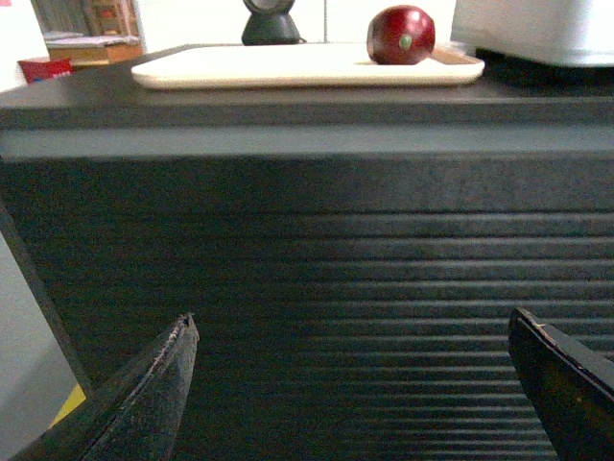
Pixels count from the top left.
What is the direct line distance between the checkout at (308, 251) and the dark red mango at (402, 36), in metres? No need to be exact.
0.20 metres
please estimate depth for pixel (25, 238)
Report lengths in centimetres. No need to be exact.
33 centimetres
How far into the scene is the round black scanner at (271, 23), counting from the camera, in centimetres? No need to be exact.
64 centimetres
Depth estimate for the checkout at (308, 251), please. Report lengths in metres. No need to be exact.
0.32 metres
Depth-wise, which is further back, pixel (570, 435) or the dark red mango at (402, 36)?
the dark red mango at (402, 36)
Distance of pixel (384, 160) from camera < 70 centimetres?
yep
